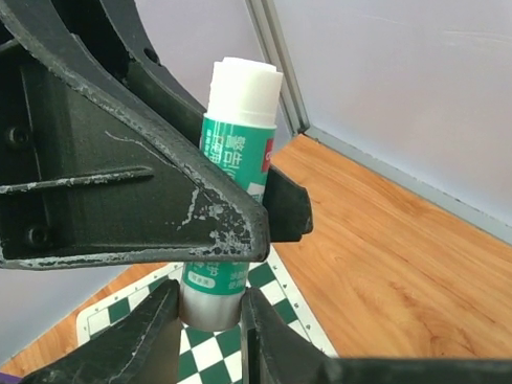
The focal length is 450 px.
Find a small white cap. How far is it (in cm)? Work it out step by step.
Pixel: (247, 81)
Edges: (210, 87), (278, 98)
Apparent span = √((278 − 210)² + (98 − 87)²) = 69 px
True span ≈ 1.7 cm
Depth = focal length × true span / apparent span = 450 × 1.7 / 69 = 11.1 cm
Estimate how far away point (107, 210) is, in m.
0.126
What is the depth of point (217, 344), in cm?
60.5
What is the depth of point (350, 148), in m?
0.760
